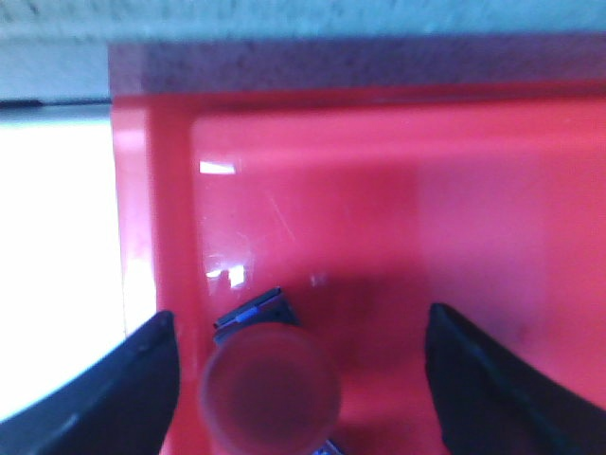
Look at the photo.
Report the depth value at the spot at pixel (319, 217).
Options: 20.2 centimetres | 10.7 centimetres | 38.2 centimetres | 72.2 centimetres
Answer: 20.2 centimetres
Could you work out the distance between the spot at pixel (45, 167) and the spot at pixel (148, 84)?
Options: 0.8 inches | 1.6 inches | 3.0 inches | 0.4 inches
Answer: 3.0 inches
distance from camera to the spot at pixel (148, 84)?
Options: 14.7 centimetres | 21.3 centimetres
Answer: 14.7 centimetres
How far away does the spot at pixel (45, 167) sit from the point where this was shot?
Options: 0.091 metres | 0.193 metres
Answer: 0.193 metres
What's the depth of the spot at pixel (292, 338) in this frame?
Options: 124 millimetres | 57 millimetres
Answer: 124 millimetres
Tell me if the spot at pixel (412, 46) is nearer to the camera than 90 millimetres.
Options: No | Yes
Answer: No
